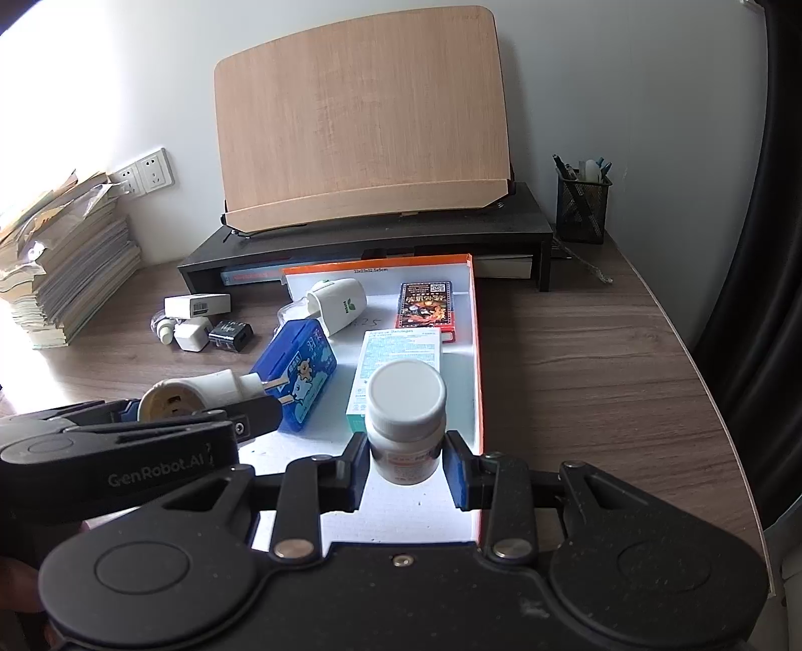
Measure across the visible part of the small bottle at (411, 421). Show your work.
Actual size ≈ 2.6 cm
Opposite edges: (365, 420), (445, 423)
Size in the image = √((445 - 365)² + (423 - 420)²) = 80 px
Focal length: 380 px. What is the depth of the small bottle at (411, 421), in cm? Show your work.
Distance = focal length · actual size / size in the image = 380 · 2.6 / 80 = 12.3 cm
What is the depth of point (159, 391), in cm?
14.0
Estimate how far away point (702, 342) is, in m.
0.616
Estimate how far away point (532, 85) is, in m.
0.421
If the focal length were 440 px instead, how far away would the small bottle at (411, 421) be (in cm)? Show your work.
Distance = focal length · actual size / size in the image = 440 · 2.6 / 80 = 14.3 cm
